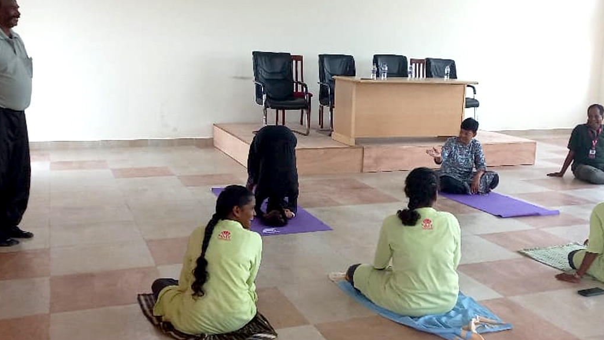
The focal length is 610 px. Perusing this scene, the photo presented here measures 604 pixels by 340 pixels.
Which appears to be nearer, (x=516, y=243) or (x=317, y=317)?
(x=317, y=317)

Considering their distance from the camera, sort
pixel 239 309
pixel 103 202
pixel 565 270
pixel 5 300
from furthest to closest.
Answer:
pixel 103 202 > pixel 565 270 > pixel 5 300 > pixel 239 309

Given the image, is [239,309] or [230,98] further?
[230,98]

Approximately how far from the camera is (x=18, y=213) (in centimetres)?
438

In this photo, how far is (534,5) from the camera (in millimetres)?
10558

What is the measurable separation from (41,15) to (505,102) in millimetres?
7457

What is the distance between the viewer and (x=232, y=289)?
283 centimetres

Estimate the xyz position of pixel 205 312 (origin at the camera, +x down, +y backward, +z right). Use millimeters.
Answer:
(657, -2827, -446)

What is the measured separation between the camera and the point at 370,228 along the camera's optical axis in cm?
494

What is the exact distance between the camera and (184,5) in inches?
336

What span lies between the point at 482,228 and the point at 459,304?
1817mm

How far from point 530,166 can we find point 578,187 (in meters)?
1.28

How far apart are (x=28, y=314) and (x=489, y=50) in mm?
8984

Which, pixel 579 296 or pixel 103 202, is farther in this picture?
pixel 103 202

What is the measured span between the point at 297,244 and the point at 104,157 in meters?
4.26

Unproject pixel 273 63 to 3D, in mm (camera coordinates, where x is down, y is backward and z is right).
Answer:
(-1479, -8576, -395)

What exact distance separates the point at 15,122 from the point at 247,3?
17.1 feet

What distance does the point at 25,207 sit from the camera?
174 inches

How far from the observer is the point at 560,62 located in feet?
36.0

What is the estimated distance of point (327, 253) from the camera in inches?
169

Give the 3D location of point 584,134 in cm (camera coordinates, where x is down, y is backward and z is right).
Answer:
(-40, -683, 317)

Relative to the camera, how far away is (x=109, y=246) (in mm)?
4345

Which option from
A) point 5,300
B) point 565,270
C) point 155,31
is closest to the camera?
point 5,300
